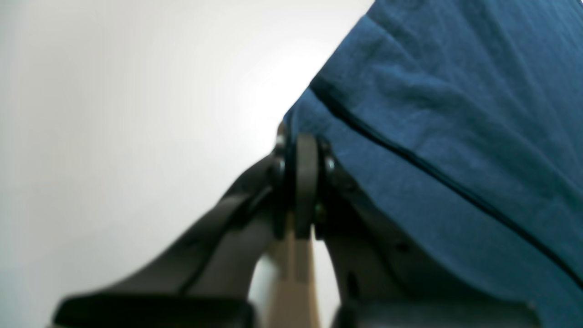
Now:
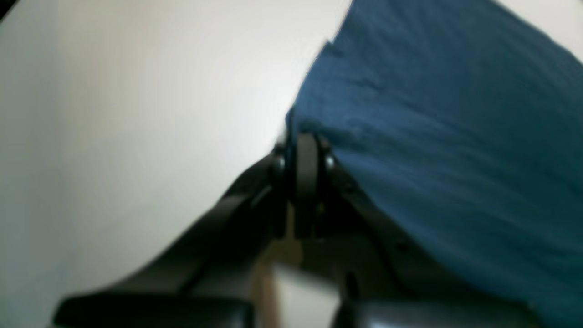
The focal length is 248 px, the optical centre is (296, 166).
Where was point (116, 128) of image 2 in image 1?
[94, 113]
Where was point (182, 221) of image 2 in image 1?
hidden
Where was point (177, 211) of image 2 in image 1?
hidden
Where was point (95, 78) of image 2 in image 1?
[70, 33]
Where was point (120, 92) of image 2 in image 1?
[104, 57]
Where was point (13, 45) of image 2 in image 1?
out of view
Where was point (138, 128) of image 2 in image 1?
[127, 116]
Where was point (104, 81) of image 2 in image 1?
[83, 39]
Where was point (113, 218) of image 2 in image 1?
[76, 260]
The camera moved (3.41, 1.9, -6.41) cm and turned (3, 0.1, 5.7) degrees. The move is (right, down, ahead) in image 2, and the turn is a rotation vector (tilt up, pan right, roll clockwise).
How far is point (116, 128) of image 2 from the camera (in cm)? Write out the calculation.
Match in image 1: (94, 113)
Lens distortion: small
Without the rotation = (94, 113) rotated by (-3, -0.1, -5.7) degrees = (91, 146)
Shift in x = 91 - 116 = -25 px
Pixels from centre = 91 - 296 = -205 px
Depth = (focal length * move right - pixels from centre * move ahead) / shift = (248 * 3.41 - (-205) * (-6.41)) / (-25) = (845.68 - 1314.05) / (-25) = -468.37 / (-25) = 18.7 cm
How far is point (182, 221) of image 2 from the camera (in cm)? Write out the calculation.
Match in image 1: hidden, so can't triangulate
Depth ~ 16.6 cm
